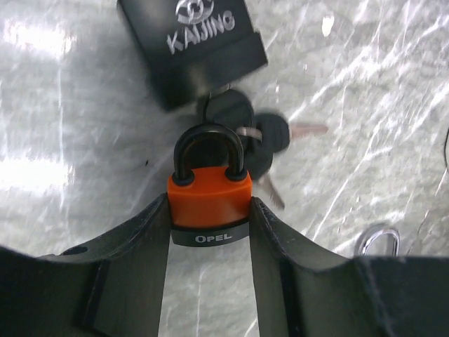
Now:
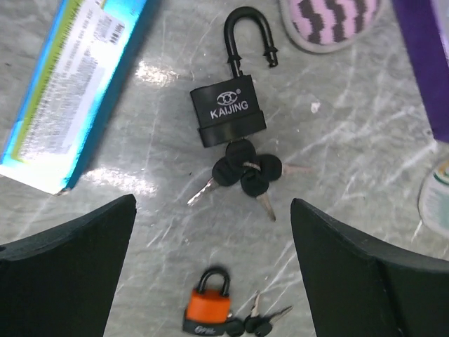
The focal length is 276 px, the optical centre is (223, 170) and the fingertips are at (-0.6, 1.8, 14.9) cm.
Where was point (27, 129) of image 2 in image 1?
out of view
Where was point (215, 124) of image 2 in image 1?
[178, 65]
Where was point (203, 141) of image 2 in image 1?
[160, 100]
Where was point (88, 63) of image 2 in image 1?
out of view
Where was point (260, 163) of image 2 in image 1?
[258, 126]
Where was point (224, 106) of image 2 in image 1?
[191, 25]
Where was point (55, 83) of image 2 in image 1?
out of view
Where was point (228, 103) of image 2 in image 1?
[199, 19]
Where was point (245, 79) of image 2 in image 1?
out of view
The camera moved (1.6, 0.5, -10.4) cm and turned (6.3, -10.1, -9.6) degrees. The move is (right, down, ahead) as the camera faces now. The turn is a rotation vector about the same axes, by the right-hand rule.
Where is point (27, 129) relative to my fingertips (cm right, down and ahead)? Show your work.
Match in image 1: out of view, so can't triangulate
Depth ≈ 19.3 cm
Right of the camera ≈ -14.0 cm
Down from the camera ≈ -2.9 cm
Offset = (right, down, depth) − fingertips = (-14.0, -2.9, 19.3) − (-0.6, 1.8, 14.9) = (-13.4, -4.7, 4.4) cm
Between the fingers? no
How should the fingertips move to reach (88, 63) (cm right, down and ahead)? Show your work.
Match in image 1: out of view, so can't triangulate
Depth ≈ 18.8 cm
Right of the camera ≈ -9.4 cm
Down from the camera ≈ -7.4 cm
Offset = (right, down, depth) − fingertips = (-9.4, -7.4, 18.8) − (-0.6, 1.8, 14.9) = (-8.8, -9.2, 3.9) cm
Between the fingers? no
